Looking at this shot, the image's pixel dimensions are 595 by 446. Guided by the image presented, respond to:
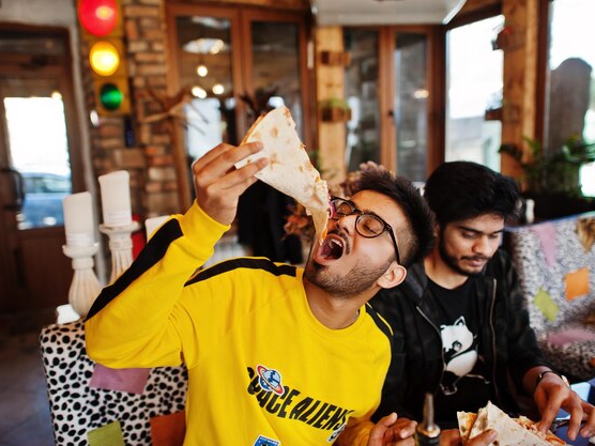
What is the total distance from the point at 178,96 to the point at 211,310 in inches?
117

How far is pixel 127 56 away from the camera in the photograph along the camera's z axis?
401 centimetres

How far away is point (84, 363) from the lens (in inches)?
46.0

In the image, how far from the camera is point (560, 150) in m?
4.35

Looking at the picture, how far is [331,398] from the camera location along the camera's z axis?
1172 millimetres

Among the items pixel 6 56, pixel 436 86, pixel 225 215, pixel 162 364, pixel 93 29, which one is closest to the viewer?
pixel 225 215

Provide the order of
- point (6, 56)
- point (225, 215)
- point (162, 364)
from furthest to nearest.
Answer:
point (6, 56) > point (162, 364) > point (225, 215)

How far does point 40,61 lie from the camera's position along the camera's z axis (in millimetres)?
4384

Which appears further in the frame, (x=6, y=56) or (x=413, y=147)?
(x=413, y=147)

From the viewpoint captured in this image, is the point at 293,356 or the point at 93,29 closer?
the point at 293,356

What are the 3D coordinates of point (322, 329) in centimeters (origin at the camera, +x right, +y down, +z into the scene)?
(7, 28, 118)

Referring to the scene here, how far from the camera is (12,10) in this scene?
4175mm

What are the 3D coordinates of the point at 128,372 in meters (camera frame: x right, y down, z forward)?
(-0.45, 0.40, 1.21)

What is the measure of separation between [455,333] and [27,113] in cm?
453

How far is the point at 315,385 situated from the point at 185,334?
354 mm

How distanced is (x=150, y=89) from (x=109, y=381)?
319cm

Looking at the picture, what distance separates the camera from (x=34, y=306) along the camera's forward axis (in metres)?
4.65

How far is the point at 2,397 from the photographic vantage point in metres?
3.11

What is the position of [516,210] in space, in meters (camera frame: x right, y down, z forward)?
(0.83, -0.05, 1.70)

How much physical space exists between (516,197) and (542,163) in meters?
2.88

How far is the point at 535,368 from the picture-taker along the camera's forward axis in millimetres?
1557

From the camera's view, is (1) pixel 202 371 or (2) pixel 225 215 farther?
(1) pixel 202 371

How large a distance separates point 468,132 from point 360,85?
136cm
